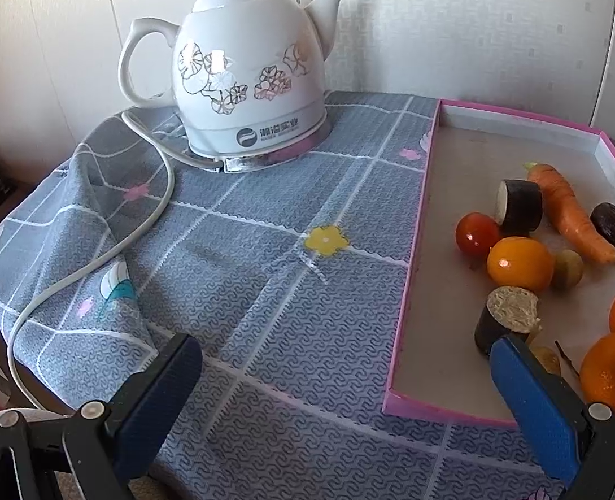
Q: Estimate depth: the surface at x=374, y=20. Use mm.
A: 344
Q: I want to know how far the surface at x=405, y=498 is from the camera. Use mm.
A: 115
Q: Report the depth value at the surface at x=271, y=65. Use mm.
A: 248
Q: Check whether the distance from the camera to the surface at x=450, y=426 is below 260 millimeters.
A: Yes
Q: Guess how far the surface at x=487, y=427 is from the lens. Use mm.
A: 129
